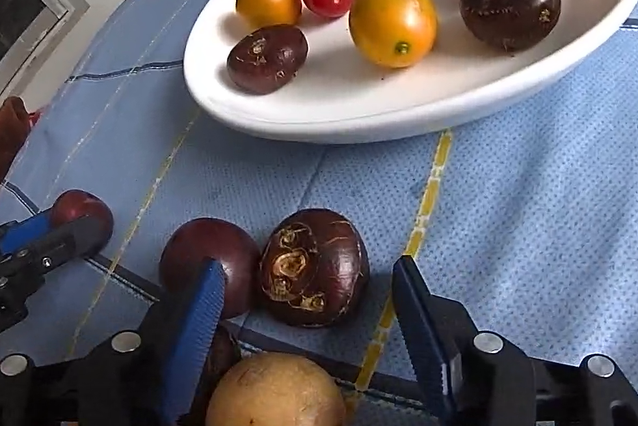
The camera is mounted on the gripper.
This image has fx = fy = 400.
If air were blown at the cloth at (x=637, y=212) from the photo's middle outward, which way would the cloth at (x=637, y=212) be pushed, right or left?
Answer: right
Which half of the picture (right or left) would you mask so that the part of the cloth at (x=637, y=212) disappears?
Answer: right
